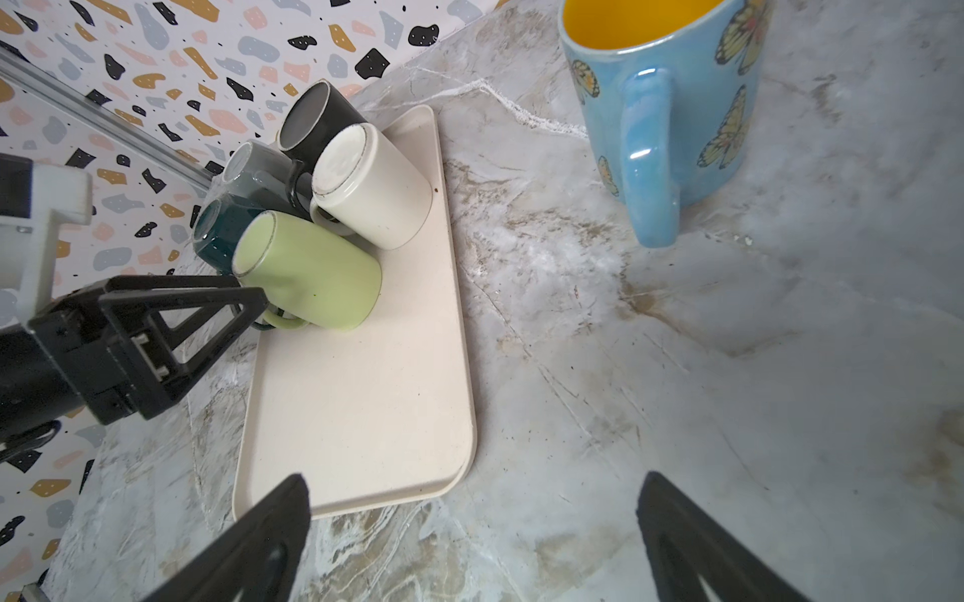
Which direction would be a mistaken instruction for sliding from the black mug at (323, 114) over to the blue butterfly mug at (664, 59) in this image, left or right?
=> left
Which would a lidar pulse from the camera bounce back from later: the black mug at (323, 114) or the blue butterfly mug at (664, 59)?
=> the black mug
A hand reaching in from which edge of the photo is more likely to knock the blue butterfly mug at (664, 59), right or left?
=> right
